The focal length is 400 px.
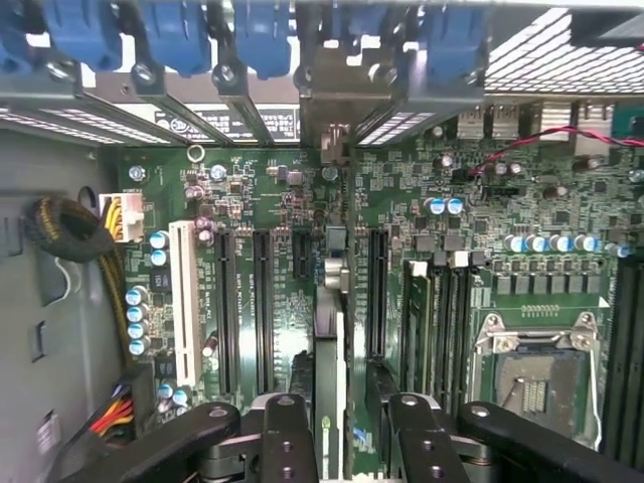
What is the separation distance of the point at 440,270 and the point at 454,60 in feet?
0.429

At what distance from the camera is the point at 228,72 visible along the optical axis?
9.6 centimetres

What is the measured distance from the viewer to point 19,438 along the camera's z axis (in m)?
0.144

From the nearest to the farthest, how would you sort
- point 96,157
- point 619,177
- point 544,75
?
point 544,75, point 96,157, point 619,177

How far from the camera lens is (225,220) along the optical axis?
8.27 inches

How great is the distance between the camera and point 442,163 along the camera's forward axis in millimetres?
199

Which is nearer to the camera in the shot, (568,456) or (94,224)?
(568,456)

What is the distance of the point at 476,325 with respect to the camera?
0.223 m

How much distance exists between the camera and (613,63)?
128mm

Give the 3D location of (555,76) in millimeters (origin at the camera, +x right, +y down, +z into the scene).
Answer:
(89, -64, 148)

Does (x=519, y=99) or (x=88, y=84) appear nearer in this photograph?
(x=88, y=84)

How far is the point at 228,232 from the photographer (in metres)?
0.204

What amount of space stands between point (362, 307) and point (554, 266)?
0.364ft

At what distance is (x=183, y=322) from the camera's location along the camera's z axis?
0.204m

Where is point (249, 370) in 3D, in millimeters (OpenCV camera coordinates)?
(-40, 69, 219)

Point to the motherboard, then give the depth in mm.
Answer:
(483, 201), 214 mm

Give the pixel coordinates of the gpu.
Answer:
(327, 352)

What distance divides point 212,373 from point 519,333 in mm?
174

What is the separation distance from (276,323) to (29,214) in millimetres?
123
